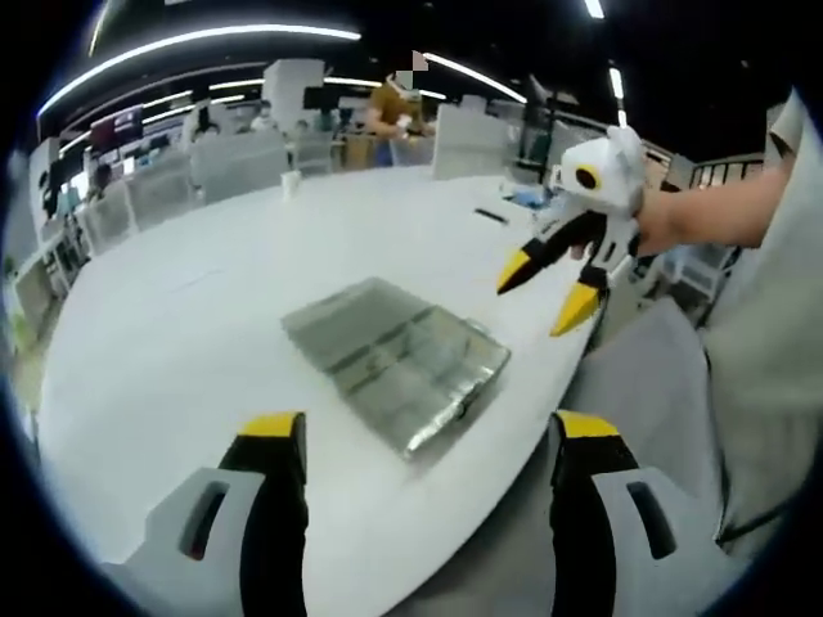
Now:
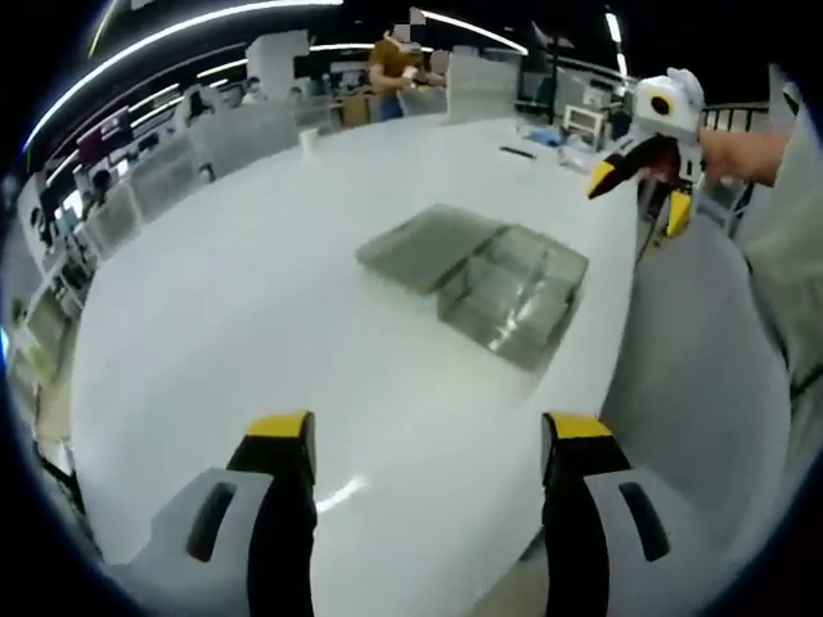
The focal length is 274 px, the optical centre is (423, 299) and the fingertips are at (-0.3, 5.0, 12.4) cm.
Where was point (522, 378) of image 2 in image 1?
[408, 473]
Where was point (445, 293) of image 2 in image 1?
[340, 378]
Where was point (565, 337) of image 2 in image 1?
[464, 436]
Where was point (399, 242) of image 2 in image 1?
[321, 315]
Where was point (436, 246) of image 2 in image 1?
[355, 323]
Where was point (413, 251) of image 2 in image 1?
[331, 327]
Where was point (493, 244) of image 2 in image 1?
[410, 328]
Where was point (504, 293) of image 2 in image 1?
[412, 380]
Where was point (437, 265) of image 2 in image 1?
[347, 346]
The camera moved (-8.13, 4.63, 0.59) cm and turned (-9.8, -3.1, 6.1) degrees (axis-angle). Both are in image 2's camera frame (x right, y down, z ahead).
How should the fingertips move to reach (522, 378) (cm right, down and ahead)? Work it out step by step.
In image 1: (408, 473)
Lens distortion: too large to triangulate
Estimated depth ≈ 23.4 cm
Right of the camera ≈ 9.2 cm
Down from the camera ≈ 7.3 cm
From the fingertips = (right, down, depth) − fingertips = (9.2, 7.3, 23.4) − (-0.3, 5.0, 12.4) = (9.5, 2.3, 11.0) cm
Between the fingers? no
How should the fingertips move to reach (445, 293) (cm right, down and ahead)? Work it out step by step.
In image 1: (340, 378)
Lens distortion: small
Without the rotation = (340, 378) rotated by (9.8, 3.1, -6.1) degrees = (365, 336)
Disparity in x = 365 − 445 = -80 px
Pixels from centre = 365 − 423 = -58 px
Depth = (focal length × move right − pixels from centre × move ahead) / disparity = (274 × (-8.13) − (-58) × 0.59) / (-80) = (-2227.62 − (-34.22)) / (-80) = -2193.4 / (-80) = 27.4 cm
Right of the camera = (x − centre x) × depth / focal length = (445 − 423) × 27.4 / 274 = 2.2 cm
Down from the camera = (y − centre y) × depth / focal length = (293 − 299) × 27.4 / 274 = -0.6 cm
From the fingertips = (right, down, depth) − fingertips = (2.2, -0.6, 27.4) − (-0.3, 5.0, 12.4) = (2.5, -5.6, 15.0) cm
Between the fingers? no
